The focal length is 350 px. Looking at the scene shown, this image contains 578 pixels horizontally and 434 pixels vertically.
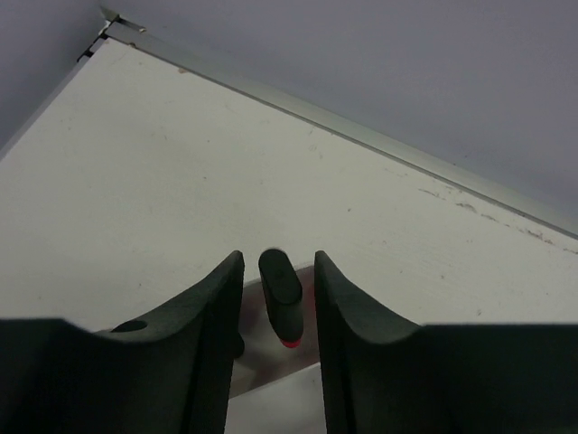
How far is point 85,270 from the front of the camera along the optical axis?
0.293 meters

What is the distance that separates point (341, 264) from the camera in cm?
32.1

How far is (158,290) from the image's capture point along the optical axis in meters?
0.294

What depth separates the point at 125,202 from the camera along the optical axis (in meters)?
0.318

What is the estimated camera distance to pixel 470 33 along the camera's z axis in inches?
10.31

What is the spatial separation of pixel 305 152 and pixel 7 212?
27.4cm

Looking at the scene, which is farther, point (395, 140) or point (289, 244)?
point (395, 140)

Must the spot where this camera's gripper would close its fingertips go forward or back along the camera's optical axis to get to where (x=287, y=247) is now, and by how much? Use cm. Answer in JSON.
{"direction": "forward", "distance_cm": 17.2}

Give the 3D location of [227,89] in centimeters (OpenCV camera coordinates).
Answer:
(-7.3, -14.1, 37.8)

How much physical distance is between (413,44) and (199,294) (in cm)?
28.1

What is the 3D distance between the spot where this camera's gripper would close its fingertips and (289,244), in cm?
17.3

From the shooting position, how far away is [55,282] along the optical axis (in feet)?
0.941

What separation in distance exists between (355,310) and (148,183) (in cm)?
28.9

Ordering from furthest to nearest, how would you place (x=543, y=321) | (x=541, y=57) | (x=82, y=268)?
(x=543, y=321) > (x=82, y=268) > (x=541, y=57)

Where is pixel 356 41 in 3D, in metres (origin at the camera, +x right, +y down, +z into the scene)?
(0.054, -0.158, 0.309)

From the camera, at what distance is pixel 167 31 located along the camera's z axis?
1.298ft

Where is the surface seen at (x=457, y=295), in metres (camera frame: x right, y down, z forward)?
(0.150, 0.069, 0.322)

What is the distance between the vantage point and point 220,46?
384mm

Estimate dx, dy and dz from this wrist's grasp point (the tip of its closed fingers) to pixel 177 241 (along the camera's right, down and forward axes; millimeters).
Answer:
(-96, -5, 163)

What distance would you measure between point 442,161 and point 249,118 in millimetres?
214

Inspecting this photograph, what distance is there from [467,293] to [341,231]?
0.129m

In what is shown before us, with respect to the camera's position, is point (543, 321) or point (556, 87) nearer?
point (556, 87)

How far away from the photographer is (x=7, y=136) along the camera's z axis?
34.8 cm

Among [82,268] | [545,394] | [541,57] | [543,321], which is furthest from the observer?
[543,321]

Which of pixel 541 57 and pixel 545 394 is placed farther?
pixel 541 57

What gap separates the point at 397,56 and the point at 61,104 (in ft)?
1.070

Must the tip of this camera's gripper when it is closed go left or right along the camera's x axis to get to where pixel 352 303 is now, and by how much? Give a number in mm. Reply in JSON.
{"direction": "right", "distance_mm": 23}
